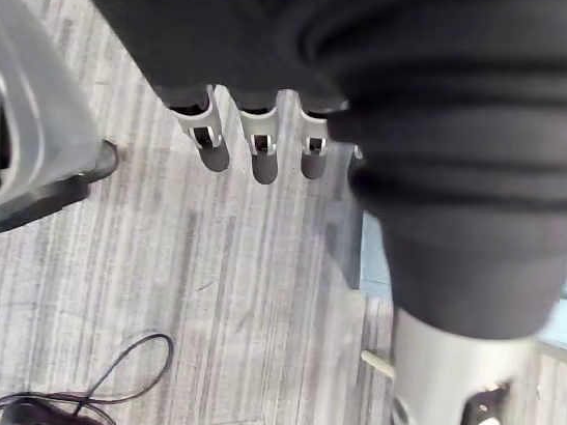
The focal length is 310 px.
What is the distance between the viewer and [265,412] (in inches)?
23.73

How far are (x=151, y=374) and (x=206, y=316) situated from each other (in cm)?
12.7

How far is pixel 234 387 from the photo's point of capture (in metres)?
0.585

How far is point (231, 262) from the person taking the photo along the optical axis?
590mm

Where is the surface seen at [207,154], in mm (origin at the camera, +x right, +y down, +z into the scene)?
(-38, -28, 159)

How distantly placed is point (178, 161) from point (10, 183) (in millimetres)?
412

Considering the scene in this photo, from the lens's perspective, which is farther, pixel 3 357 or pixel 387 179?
pixel 3 357

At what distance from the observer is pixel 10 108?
15.1cm

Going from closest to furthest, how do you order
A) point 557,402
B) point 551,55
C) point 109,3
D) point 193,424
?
point 551,55 < point 109,3 < point 193,424 < point 557,402

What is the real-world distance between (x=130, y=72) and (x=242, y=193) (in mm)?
269

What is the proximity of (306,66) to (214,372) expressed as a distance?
2.019 feet

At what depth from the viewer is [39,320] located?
49.0 cm

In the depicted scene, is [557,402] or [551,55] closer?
[551,55]

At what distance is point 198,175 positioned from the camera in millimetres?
576

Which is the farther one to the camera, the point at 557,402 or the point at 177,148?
the point at 557,402

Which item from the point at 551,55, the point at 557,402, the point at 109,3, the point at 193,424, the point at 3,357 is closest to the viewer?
the point at 551,55

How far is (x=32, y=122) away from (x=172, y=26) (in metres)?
0.139

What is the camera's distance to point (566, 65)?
38 millimetres

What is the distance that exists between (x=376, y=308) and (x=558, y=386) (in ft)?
2.644

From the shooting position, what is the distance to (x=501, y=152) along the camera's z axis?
0.043 metres

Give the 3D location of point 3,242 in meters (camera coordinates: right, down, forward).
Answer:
(-0.415, 0.045, 0.483)

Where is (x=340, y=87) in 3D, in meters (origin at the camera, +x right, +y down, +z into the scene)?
(0.011, -0.024, 0.060)

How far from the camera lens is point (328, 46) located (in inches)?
2.26
